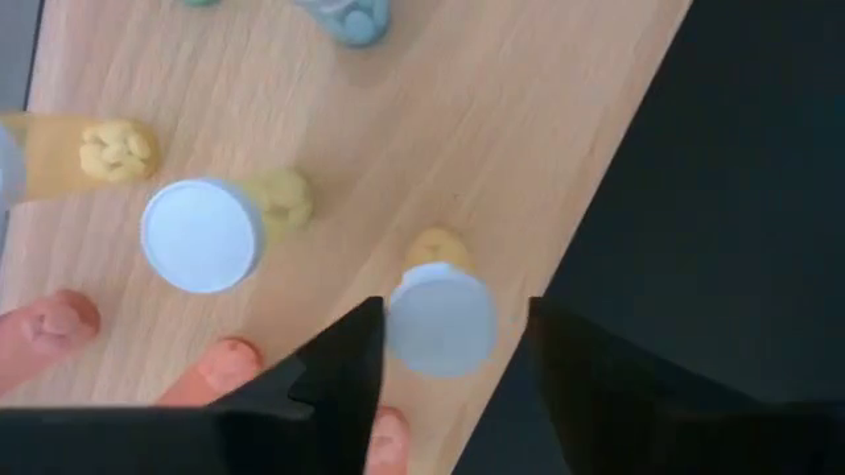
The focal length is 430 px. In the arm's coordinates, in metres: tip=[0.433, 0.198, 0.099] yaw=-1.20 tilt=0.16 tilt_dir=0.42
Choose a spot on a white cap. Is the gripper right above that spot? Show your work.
White cap: at (440, 317)
Spot straight below the gripper: (465, 316)
Offset right in the picture ≈ -0.007 m
Offset up in the picture ≈ 0.005 m
Picture right, in the arm's axes = (cos(yaw), sin(yaw)) = (cos(-1.20), sin(-1.20)) = (0.362, -0.932)
Picture up, in the arm's axes = (-sin(yaw), cos(yaw)) = (0.932, 0.362)
Move = offset right × picture right + offset up × picture up = -0.007 × (0.362, -0.932) + 0.005 × (0.932, 0.362) = (0.002, 0.008) m
New position = tip + move = (0.433, 0.198) + (0.002, 0.008) = (0.435, 0.206) m
Length of the move = √(0.002² + 0.008²) = 0.008 m
Lined up (within 0.02 m)? 0.008 < 0.02, so yes
